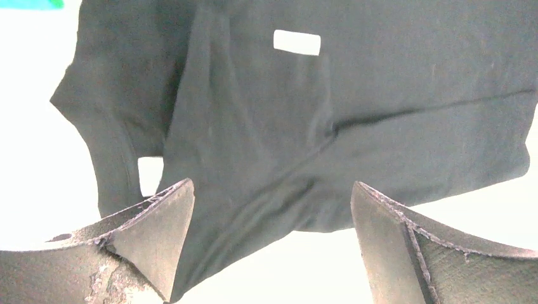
Input: Where in the image can you see the black t-shirt? If it isn't there, say n/a.
Output: (355, 95)
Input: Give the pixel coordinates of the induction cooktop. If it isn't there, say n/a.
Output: n/a
